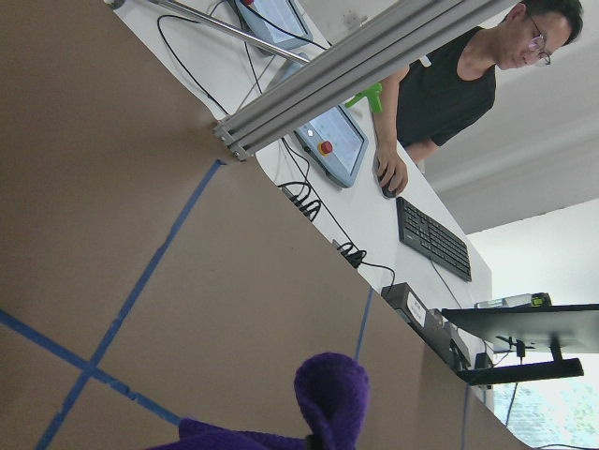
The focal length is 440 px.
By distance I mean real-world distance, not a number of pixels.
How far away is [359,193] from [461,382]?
0.523 m

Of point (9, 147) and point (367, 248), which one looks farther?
point (367, 248)

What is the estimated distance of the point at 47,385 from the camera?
1.354ft

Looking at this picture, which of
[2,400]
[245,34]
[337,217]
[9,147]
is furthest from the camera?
[337,217]

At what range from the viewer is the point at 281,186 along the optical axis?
89.6cm

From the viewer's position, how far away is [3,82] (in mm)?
460

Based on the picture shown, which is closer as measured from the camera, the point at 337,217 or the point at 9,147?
the point at 9,147

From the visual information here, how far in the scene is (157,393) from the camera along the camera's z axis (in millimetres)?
491

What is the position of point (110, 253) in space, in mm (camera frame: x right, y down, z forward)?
(-216, 30, 497)

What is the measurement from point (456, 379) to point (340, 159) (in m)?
0.592

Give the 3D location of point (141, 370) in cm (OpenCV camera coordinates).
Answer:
(-17.6, 15.9, 48.4)

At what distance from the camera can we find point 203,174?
2.074ft

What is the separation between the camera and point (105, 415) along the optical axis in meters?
0.443

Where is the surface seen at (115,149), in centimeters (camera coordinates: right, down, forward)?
(-22.8, -9.6, 53.8)

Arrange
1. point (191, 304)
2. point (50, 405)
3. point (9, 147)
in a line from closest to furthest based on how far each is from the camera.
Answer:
point (50, 405), point (9, 147), point (191, 304)

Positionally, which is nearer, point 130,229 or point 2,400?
point 2,400

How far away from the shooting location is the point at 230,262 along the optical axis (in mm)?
623

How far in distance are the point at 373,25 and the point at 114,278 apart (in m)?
0.408

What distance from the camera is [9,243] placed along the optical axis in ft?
1.389

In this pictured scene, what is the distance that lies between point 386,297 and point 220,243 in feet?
1.880

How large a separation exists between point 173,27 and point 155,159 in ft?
1.234

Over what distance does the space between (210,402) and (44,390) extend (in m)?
0.192

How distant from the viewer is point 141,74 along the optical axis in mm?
599
